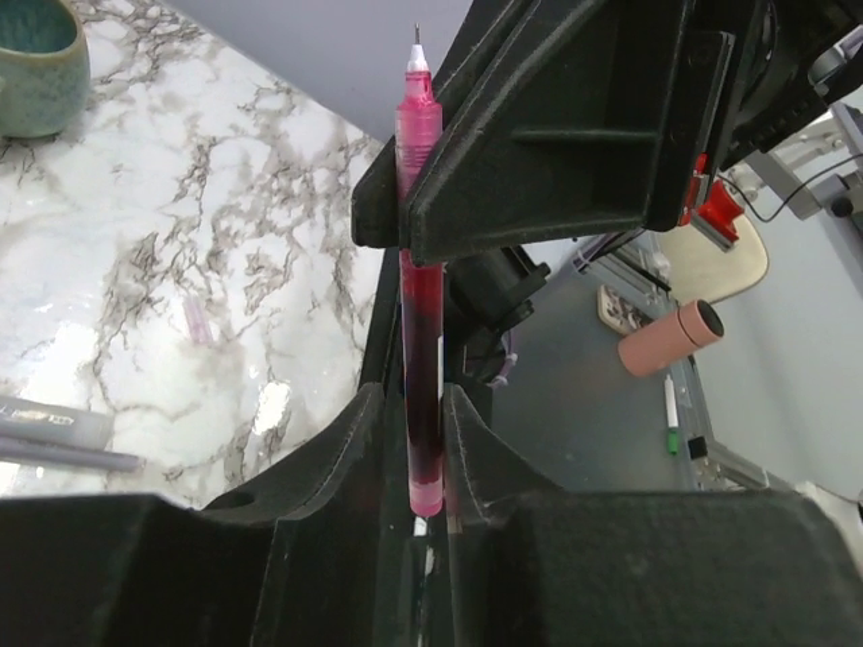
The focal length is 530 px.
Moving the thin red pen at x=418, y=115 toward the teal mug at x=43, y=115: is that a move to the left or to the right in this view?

left

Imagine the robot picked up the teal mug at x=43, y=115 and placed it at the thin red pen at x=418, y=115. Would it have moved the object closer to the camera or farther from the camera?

closer

